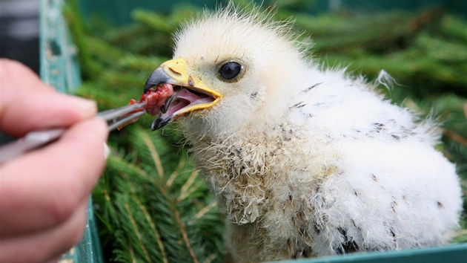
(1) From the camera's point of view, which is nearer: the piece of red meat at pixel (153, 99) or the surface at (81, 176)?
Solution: surface at (81, 176)
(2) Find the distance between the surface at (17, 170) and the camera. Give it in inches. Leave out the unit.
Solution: 8.7
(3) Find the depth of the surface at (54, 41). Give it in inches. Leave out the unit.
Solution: 17.6
